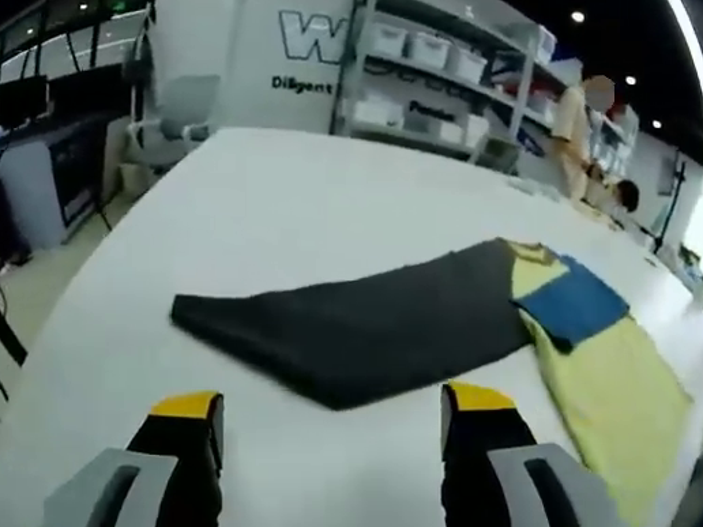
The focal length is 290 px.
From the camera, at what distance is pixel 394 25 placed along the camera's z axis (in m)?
1.944

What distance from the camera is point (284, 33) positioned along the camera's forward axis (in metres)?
1.806

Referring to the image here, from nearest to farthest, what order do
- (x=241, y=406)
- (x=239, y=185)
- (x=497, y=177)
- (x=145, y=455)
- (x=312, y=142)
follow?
(x=145, y=455)
(x=241, y=406)
(x=239, y=185)
(x=312, y=142)
(x=497, y=177)

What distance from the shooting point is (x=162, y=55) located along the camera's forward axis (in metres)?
1.365

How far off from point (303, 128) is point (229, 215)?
232.8cm

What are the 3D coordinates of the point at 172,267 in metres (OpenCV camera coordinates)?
(-0.159, 0.004, 0.224)

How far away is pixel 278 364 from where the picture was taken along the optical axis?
0.169 meters

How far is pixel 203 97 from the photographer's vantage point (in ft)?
4.944

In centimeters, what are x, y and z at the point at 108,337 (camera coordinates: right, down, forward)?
(-16.9, 5.4, 14.6)

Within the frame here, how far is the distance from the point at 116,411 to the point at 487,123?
109.64 inches

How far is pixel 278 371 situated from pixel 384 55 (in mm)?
2090

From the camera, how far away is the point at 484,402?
3.26 inches

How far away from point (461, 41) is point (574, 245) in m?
2.762

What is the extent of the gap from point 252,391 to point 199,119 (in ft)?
6.501

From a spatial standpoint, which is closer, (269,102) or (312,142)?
(312,142)

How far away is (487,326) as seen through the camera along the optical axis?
0.241 m

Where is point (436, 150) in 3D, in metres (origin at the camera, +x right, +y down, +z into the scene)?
(0.841, -1.086, 2.583)

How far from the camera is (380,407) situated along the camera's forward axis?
0.162 meters

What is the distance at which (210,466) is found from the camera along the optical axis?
62mm

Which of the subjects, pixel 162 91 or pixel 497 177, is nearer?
pixel 497 177

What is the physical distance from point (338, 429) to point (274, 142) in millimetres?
713

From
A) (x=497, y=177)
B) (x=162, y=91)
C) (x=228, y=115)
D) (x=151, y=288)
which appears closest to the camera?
(x=151, y=288)
